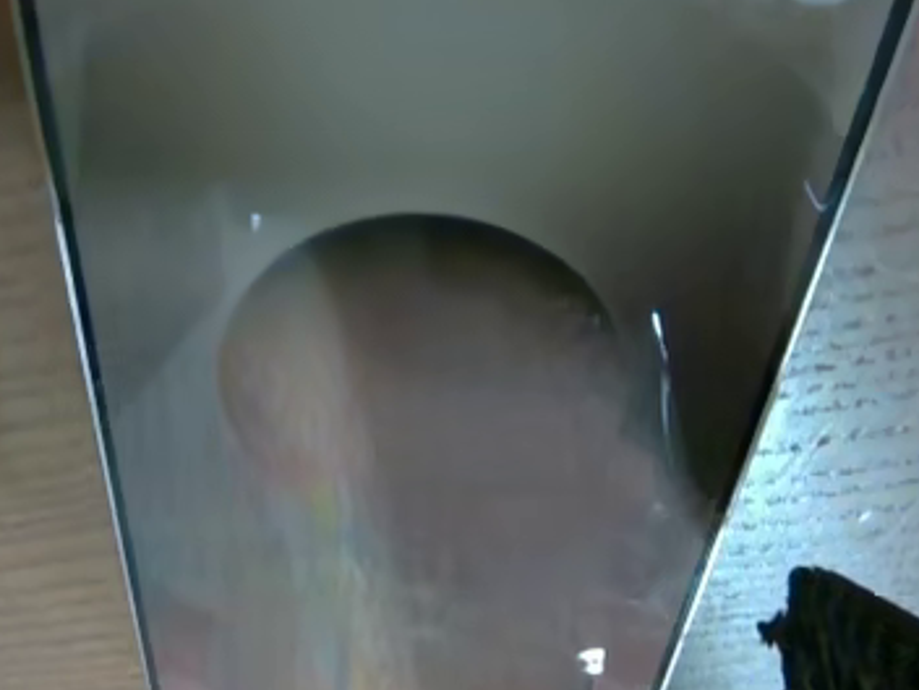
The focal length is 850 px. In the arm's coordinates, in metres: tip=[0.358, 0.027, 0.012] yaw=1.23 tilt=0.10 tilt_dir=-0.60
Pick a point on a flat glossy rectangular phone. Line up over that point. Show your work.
Flat glossy rectangular phone: pixel (450, 367)
Going straight down, the gripper lands at: (375, 511)
Offset right in the picture ≈ 0.009 m
Offset up in the picture ≈ 0.023 m
Picture right, in the arm's axes = (cos(yaw), sin(yaw)) = (cos(1.23), sin(1.23)) = (0.334, 0.942)
Picture up, in the arm's axes = (-sin(yaw), cos(yaw)) = (-0.942, 0.334)
Move = offset right · picture right + offset up · picture up = 0.009 · (0.334, 0.942) + 0.023 · (-0.942, 0.334) = (-0.019, 0.016) m
Goal = tip + move = (0.358, 0.027) + (-0.019, 0.016) = (0.339, 0.043) m
Distance to move = √((-0.019)² + 0.016²) = 0.025 m
Lined up before moving (within 0.02 m)? 0.025 ≥ 0.02, so no
